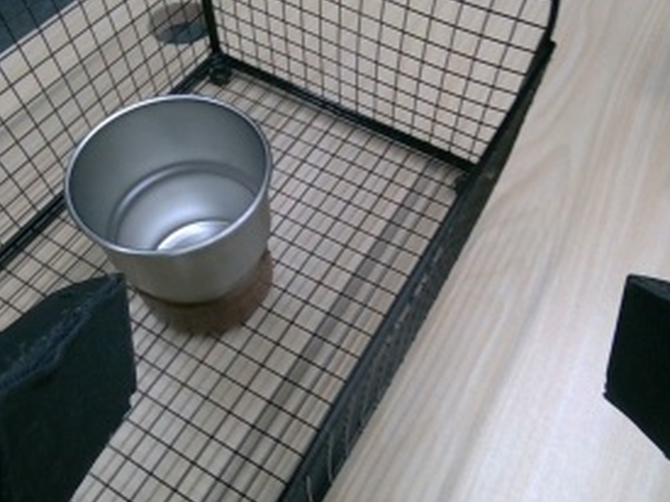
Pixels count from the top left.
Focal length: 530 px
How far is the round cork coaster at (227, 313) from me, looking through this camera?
24.4 cm

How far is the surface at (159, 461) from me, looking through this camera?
23.3 cm

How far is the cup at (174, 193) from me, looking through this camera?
25.6 cm

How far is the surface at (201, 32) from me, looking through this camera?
38.7 cm

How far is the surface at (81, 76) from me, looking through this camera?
35.2 cm

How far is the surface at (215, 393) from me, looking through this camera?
25.0 cm

